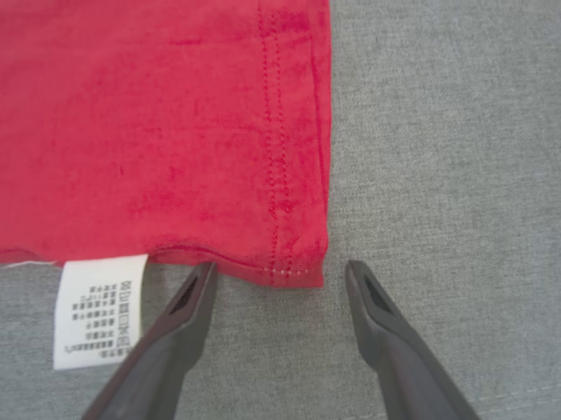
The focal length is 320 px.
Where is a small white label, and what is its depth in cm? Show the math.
Position in the image: (97, 307)
Edges: (98, 364), (101, 259)
Apparent size = sqrt((101 - 98)**2 + (364 - 259)**2) = 105 px
Physical size ~ 3.3 cm
Depth = focal length * physical size / apparent size = 320 * 3.3 / 105 = 10.1 cm
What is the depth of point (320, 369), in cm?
10.6
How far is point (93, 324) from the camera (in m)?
0.096
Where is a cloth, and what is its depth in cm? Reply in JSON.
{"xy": [99, 129], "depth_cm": 11.2}
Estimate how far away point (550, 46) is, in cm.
12.1
